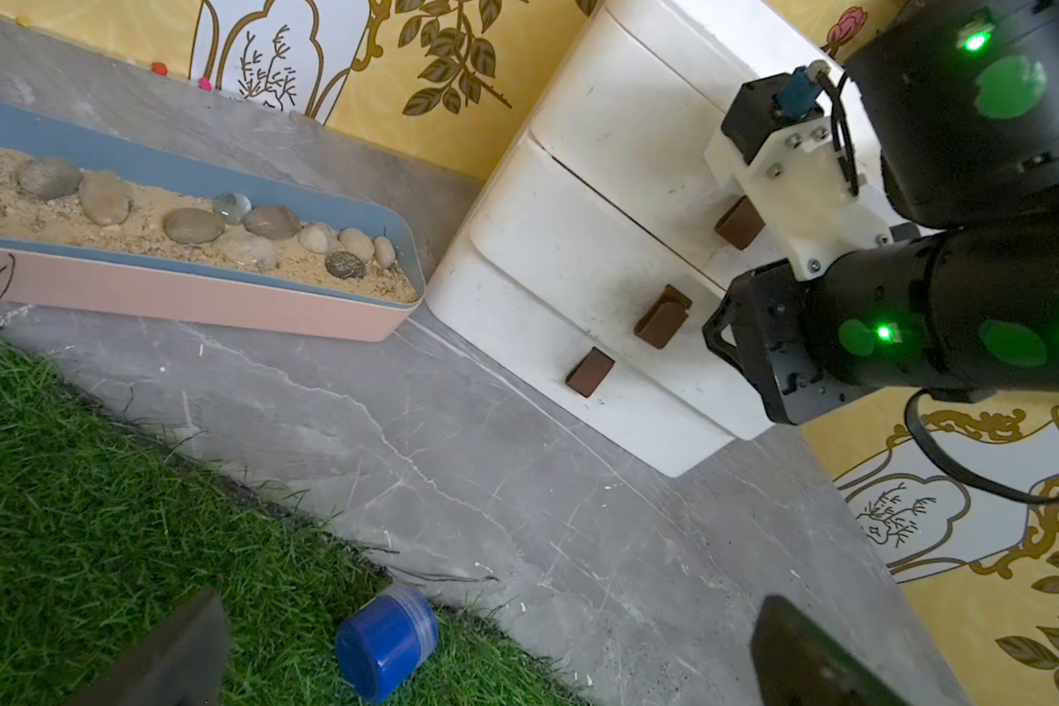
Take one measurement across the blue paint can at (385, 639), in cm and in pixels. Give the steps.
Physical span ≈ 3.3 cm
Edge pixels: (361, 609), (412, 672)
Span in pixels = √((412 − 361)² + (672 − 609)²) = 81 px
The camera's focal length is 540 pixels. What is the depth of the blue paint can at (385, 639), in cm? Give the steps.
Distance from the camera = focal length × physical span ÷ span in pixels = 540 × 3.3 ÷ 81 = 22.0 cm
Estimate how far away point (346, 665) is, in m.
0.23
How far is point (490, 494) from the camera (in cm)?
34.9
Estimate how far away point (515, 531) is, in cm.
34.2
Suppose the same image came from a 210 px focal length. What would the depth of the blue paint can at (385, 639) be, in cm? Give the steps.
Distance from the camera = focal length × physical span ÷ span in pixels = 210 × 3.3 ÷ 81 = 8.6 cm
